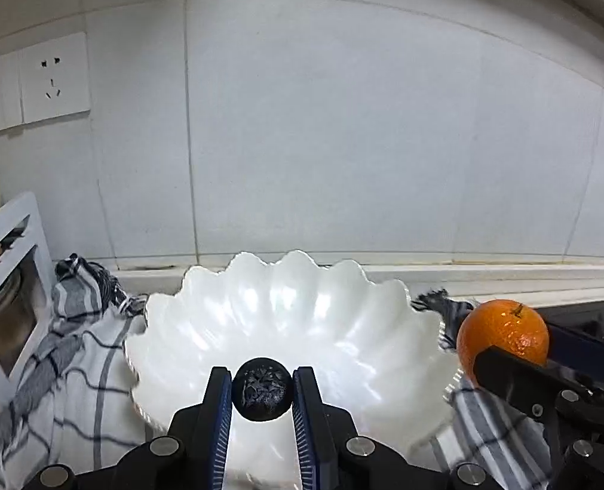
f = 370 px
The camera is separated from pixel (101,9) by 27.7 cm.
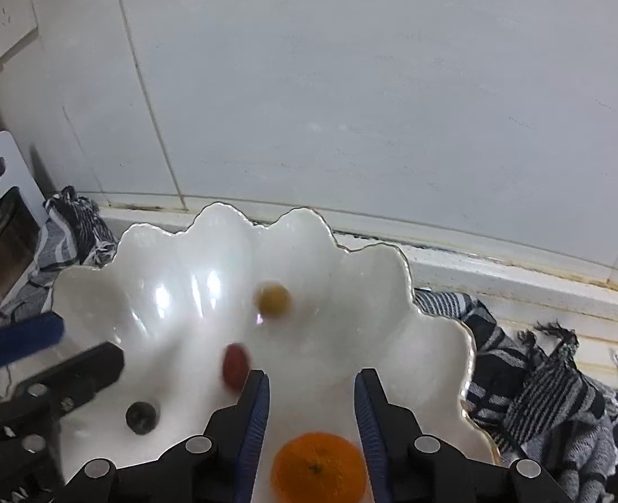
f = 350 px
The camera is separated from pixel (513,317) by 21.3 cm.
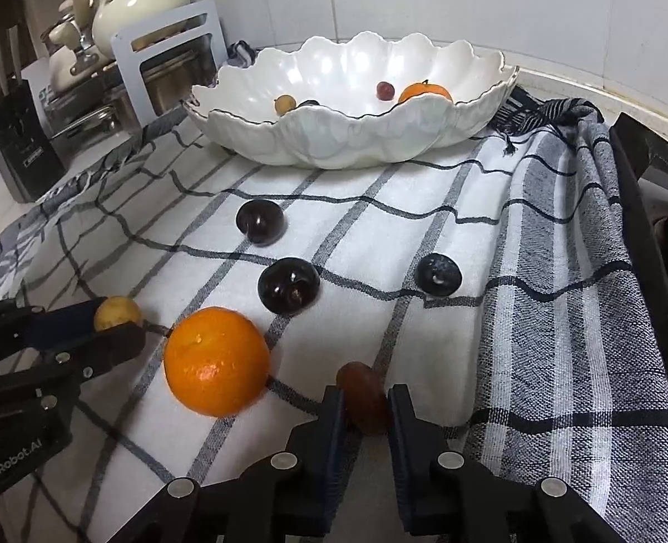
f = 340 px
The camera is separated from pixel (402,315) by 15.0 cm.
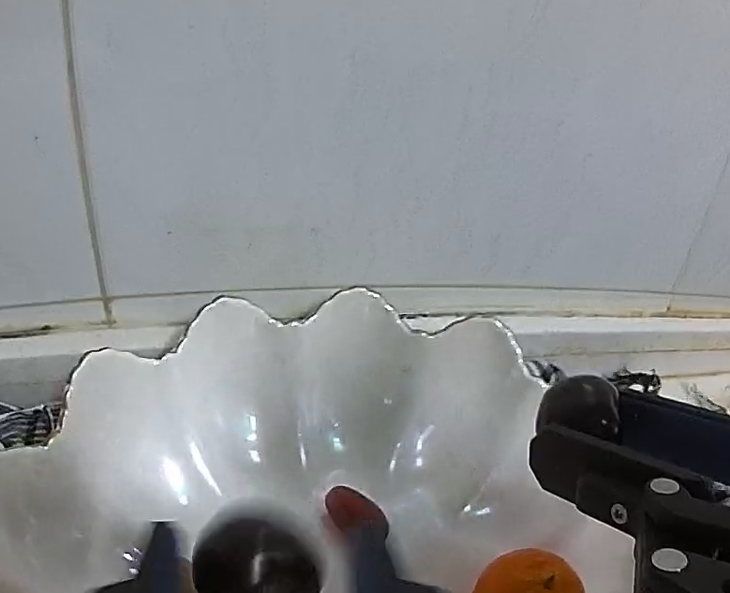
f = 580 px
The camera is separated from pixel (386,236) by 27.0 cm.
